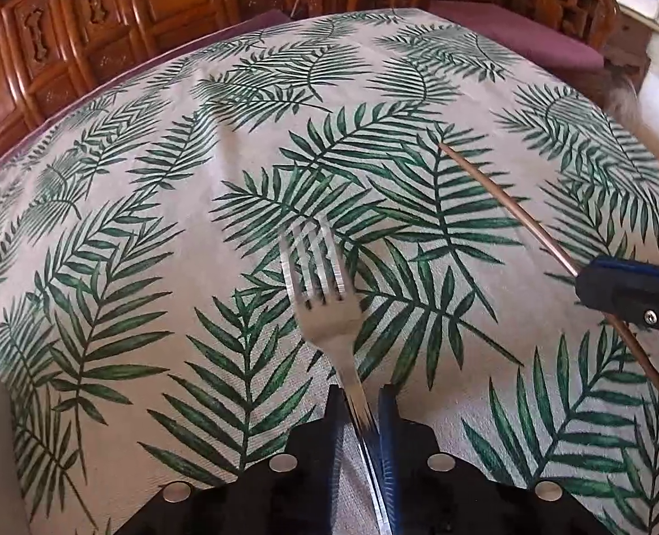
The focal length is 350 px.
### Is the steel fork located at column 326, row 292 nearer than 28cm to the camera or not? Return a boolean.
true

### Which one is closer to the lens, the spot at column 94, row 204 or the spot at column 311, row 224, in this image?
the spot at column 311, row 224

### Please report the distance between the lens and the spot at column 411, row 274.
15.5cm

### What is the distance between the camera and the spot at column 388, row 173?
19.5cm

### Tell me if the spot at column 175, row 275 is nearer to the camera than 20cm. Return a boolean.
true

### Which is at a greater distance from the camera, the spot at column 376, row 475 or the spot at column 473, row 230?
the spot at column 473, row 230

### Measure the steel fork located at column 326, row 292 to the spot at column 388, row 173, straight line.
8.7cm

